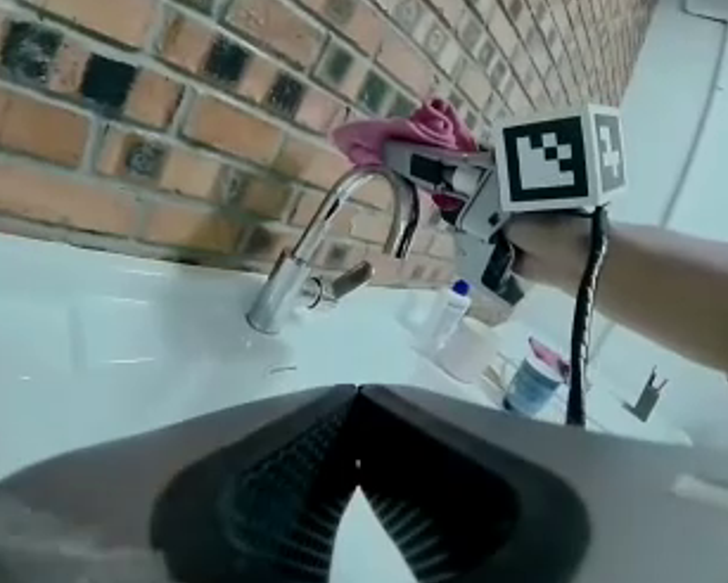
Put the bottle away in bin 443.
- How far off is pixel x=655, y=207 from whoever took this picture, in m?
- 1.176 m
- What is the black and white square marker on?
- A white cube
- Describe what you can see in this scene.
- A curved chrome tap stands on a white surface in front of a brick-patterned wall. An arm reaches in from the right with a gripping device that holds something pink, and a white cube with a black and white marker is attached to it. A bottle with a blue cap and a few other containers are nearby, and dark gripper jaws fill the bottom of the view.
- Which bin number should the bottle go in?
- The bottle should go in bin 443.
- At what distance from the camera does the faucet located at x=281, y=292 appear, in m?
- 0.432 m
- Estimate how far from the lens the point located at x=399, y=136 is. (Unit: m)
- 0.299 m
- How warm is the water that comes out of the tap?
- I can't tell the water's temperature from a photo.
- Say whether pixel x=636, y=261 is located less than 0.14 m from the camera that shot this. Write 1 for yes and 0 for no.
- 0
